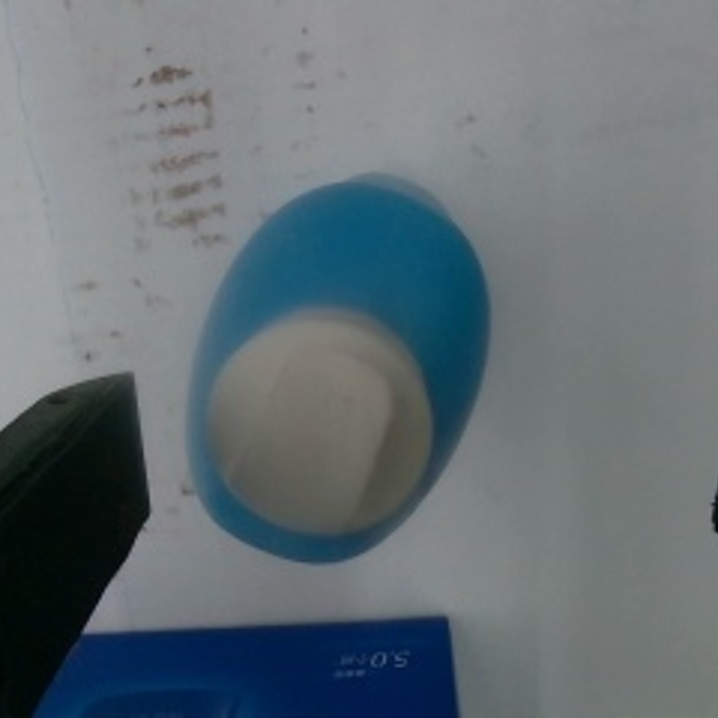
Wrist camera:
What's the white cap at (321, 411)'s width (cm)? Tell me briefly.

Somewhere near 3.2 cm.

